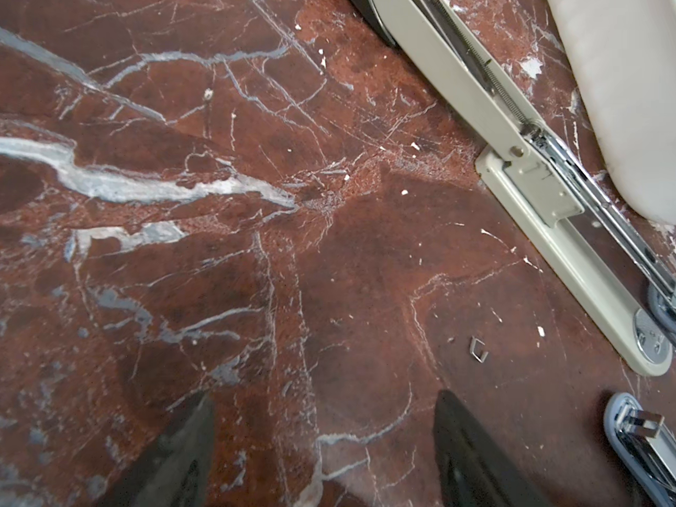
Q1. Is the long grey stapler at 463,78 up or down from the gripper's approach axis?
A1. Up

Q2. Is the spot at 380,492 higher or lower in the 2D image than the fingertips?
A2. Lower

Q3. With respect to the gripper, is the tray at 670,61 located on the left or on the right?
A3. Right

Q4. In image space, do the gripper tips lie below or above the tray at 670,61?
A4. Below

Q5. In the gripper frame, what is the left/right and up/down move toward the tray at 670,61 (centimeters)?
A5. Right 18.8 centimeters / up 7.0 centimeters

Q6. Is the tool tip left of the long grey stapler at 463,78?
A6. Yes

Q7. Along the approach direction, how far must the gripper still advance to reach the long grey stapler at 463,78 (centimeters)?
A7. 11.8 centimeters

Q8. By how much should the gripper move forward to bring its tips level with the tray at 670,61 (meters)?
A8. 0.138 meters

